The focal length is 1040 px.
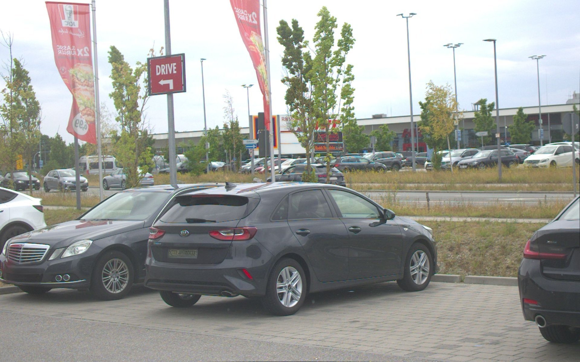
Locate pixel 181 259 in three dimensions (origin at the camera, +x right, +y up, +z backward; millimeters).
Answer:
(-1194, -909, -11555)

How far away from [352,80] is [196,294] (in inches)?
394

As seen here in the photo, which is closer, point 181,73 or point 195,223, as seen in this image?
point 195,223

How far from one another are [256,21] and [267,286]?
13257 millimetres

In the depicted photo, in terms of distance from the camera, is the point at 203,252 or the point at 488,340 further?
the point at 203,252

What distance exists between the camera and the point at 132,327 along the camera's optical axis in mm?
10963

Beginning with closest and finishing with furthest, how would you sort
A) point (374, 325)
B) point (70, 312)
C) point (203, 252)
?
1. point (374, 325)
2. point (203, 252)
3. point (70, 312)

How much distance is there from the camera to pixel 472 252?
21.7 meters

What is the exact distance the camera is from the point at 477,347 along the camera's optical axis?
9.04 metres

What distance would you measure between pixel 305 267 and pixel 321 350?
93.9 inches

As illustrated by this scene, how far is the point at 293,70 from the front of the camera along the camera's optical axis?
1347 inches

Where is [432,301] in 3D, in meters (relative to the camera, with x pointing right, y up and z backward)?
(1.74, -1.49, -12.46)

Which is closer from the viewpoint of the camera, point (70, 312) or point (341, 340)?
point (341, 340)

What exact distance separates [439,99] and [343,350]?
48.3 meters

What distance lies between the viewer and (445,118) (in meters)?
56.0

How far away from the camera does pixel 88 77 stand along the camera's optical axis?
28.9 metres

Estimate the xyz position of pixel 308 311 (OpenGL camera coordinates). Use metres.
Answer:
(0.23, -1.52, -11.78)

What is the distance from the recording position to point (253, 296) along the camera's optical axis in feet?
35.8

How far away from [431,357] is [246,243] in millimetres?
2853

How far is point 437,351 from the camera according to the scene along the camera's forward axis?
8.93 metres

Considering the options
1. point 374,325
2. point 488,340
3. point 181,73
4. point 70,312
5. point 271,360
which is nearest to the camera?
point 271,360

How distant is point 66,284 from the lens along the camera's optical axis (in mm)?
12903

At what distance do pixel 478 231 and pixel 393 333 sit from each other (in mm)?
13223
